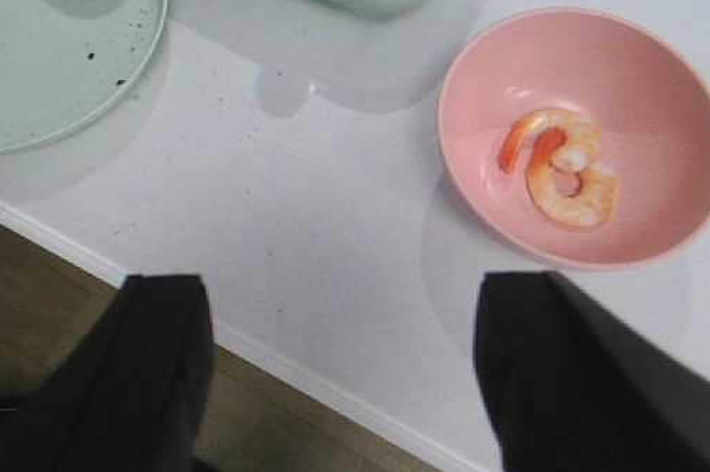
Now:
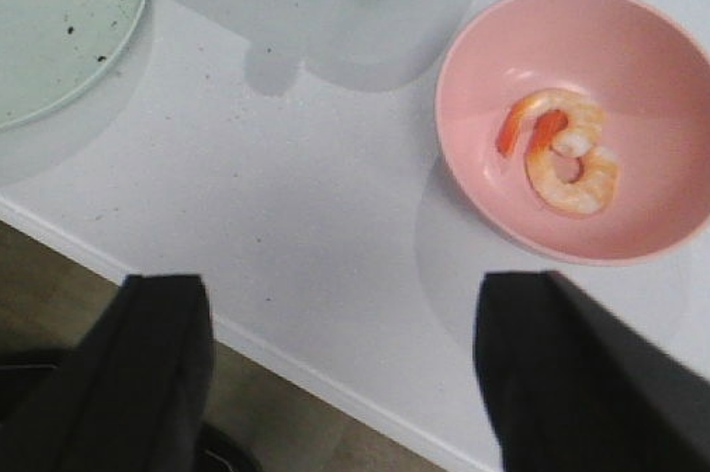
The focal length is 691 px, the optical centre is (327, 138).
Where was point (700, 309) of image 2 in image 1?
[702, 319]
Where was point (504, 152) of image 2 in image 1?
[505, 168]
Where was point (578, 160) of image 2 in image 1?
[577, 175]
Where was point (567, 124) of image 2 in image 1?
[565, 141]
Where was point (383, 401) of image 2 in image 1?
[391, 409]
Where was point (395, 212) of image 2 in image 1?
[401, 226]
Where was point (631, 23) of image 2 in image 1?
[624, 42]
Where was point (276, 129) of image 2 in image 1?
[285, 148]
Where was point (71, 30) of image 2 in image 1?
[91, 55]
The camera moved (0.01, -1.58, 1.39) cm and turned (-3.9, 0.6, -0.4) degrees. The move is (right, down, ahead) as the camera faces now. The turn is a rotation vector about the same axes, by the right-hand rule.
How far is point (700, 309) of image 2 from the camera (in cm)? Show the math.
In image 1: (702, 319)
Lens distortion: small
Corrected for the turn = (702, 319) rotated by (3.9, -0.6, 0.4) degrees = (686, 271)
Shift in y = 271 - 309 = -38 px
Pixels from centre = 271 - 138 = 133 px
Depth = (focal length * move down - pixels from centre * move ahead) / shift = (691 * (-1.58) - 133 * 1.39) / (-38) = (-1091.78 - 184.87) / (-38) = -1276.65 / (-38) = 33.6 cm
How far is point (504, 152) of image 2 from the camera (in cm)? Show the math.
In image 1: (505, 168)
Lens distortion: small
Corrected for the turn = (505, 168) rotated by (3.9, -0.6, 0.4) degrees = (497, 122)
Shift in y = 122 - 152 = -30 px
Pixels from centre = 122 - 138 = -16 px
Depth = (focal length * move down - pixels from centre * move ahead) / shift = (691 * (-1.58) - (-16) * 1.39) / (-30) = (-1091.78 - (-22.24)) / (-30) = -1069.54 / (-30) = 35.7 cm
